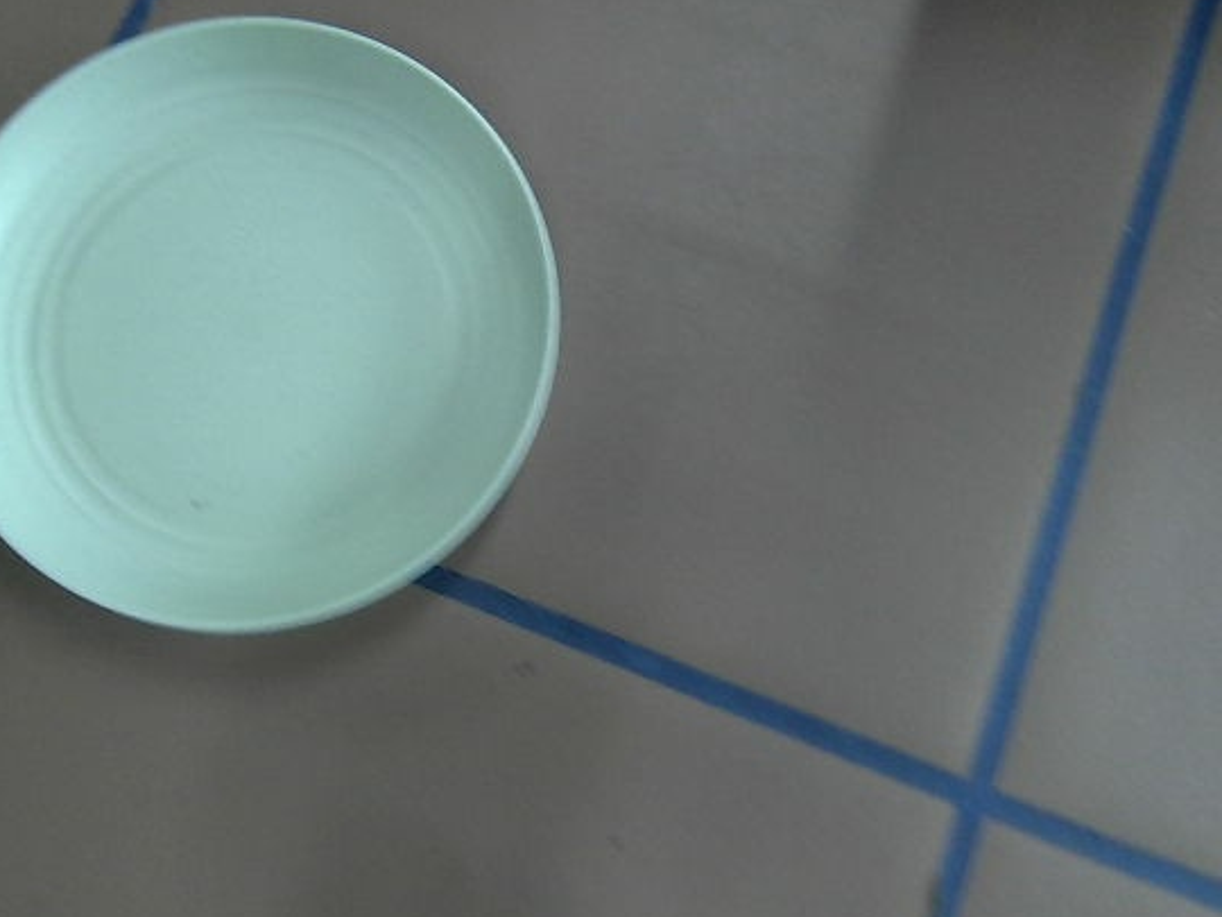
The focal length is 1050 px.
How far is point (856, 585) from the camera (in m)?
0.379
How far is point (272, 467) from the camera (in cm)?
38.3
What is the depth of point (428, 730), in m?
0.372
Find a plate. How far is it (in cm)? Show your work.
Location: (238, 318)
Endpoints: (239, 19), (239, 630)
Size in the image = 630 - 19 = 611 px
True size ≈ 22.9 cm
Depth = focal length × true size / size in the image = 1050 × 22.9 / 611 = 39.4 cm
